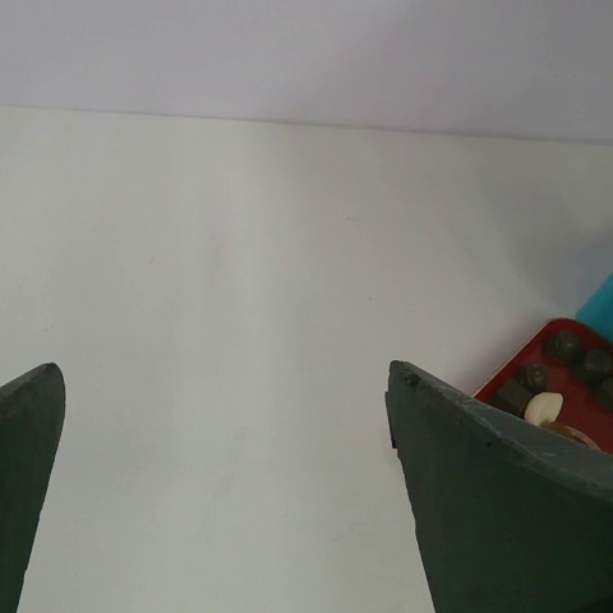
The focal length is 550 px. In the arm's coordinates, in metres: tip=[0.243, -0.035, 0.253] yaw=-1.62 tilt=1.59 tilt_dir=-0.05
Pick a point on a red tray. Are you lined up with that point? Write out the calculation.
Red tray: at (612, 428)
Spot straight below the gripper: (192, 599)
Error right in the image: about 0.336 m
Error up in the image: about 0.130 m
Image right, in the arm's axes = (cos(yaw), sin(yaw)) = (cos(-1.62), sin(-1.62)) = (-0.049, -0.999)
Image up, in the arm's axes = (-sin(yaw), cos(yaw)) = (0.999, -0.049)
Move = error right * image right + error up * image up = 0.336 * (-0.049, -0.999) + 0.130 * (0.999, -0.049) = (0.113, -0.342) m
New position = tip + move = (0.243, -0.035) + (0.113, -0.342) = (0.356, -0.377) m
Distance to move = sqrt(0.113^2 + (-0.342)^2) = 0.360 m
Lined up (within 0.02 m)? 0.360 >= 0.02, so no
